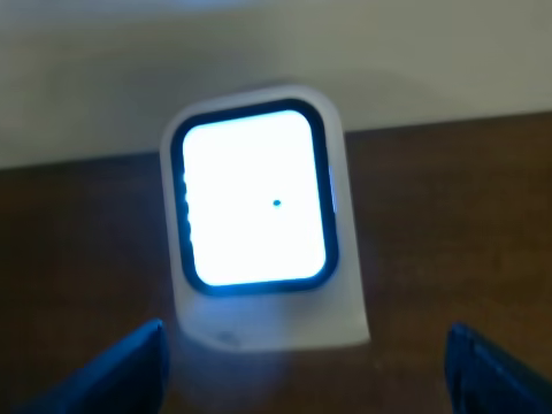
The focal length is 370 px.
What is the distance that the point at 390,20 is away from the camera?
9.37 inches

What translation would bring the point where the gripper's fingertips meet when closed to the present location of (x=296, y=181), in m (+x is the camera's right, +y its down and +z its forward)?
(0.003, -0.046, 0.074)

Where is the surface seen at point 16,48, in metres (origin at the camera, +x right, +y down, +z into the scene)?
(-0.194, -0.119, 0.291)

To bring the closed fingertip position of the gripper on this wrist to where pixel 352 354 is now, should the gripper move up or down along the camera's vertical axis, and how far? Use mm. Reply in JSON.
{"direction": "down", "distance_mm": 47}

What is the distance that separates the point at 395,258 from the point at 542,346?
85mm

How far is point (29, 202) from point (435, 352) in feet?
1.02

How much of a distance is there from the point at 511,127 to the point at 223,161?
18.0cm

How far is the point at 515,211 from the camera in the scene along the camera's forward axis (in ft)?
0.67

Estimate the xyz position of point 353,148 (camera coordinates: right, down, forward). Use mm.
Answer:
(52, -39, 246)

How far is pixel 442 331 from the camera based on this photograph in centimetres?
19.5

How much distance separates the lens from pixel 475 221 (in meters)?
0.21

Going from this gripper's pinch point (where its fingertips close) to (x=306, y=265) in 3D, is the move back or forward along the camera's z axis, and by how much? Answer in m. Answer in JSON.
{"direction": "forward", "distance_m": 0.066}

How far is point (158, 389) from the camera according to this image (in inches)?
3.65

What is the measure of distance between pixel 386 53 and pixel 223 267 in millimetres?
173

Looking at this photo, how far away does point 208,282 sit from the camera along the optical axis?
0.558 ft

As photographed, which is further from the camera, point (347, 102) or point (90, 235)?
point (90, 235)

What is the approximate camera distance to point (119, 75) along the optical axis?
27.9cm

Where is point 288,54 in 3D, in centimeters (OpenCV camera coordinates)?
(0.9, -10.3, 25.3)

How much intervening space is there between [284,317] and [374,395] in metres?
0.07

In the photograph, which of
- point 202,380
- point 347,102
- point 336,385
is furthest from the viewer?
point 347,102

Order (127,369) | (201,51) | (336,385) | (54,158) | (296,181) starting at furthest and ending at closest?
1. (54,158)
2. (201,51)
3. (336,385)
4. (296,181)
5. (127,369)

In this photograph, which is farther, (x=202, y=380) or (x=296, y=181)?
(x=202, y=380)

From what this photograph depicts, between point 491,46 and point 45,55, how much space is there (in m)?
0.31

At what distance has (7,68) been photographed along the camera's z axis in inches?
11.58

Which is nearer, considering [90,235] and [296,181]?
[296,181]

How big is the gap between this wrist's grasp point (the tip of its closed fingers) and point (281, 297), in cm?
6.7

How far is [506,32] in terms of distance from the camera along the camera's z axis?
22.2 cm
